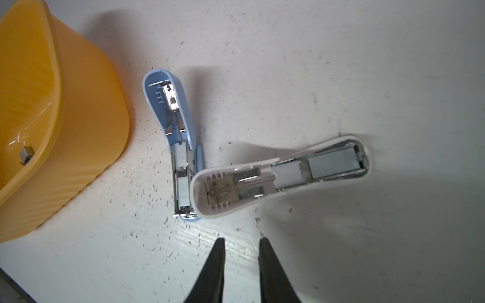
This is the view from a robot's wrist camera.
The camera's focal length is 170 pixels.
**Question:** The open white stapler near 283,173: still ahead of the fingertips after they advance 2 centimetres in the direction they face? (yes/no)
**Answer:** yes

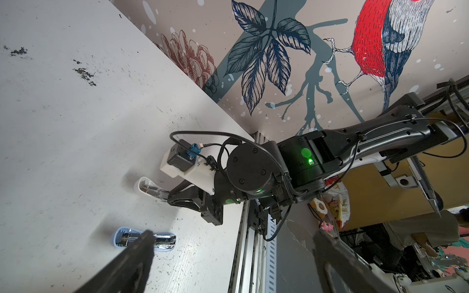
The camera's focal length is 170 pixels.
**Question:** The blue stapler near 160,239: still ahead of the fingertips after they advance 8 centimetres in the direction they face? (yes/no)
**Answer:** yes

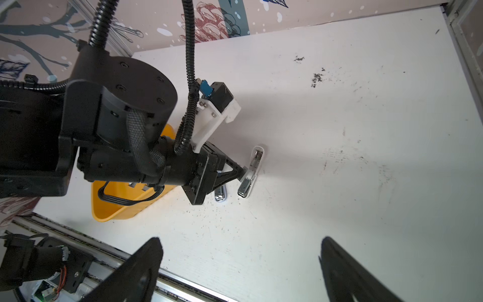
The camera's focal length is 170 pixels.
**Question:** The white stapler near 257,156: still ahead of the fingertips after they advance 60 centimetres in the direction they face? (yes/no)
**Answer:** no

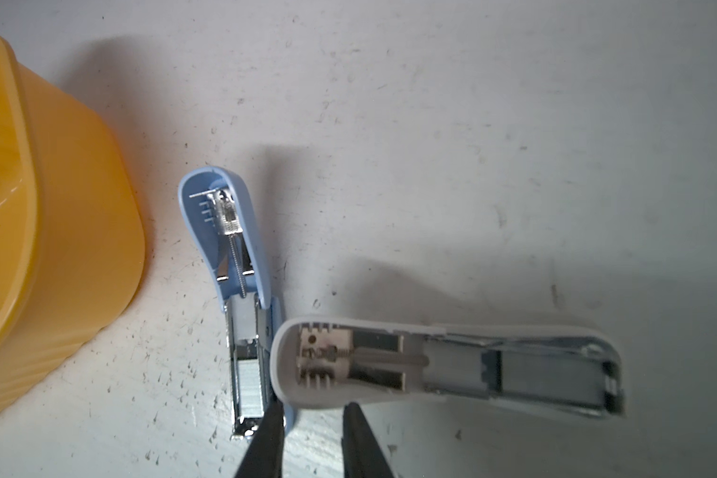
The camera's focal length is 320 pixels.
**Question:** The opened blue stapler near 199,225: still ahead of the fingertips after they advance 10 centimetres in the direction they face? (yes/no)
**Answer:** no

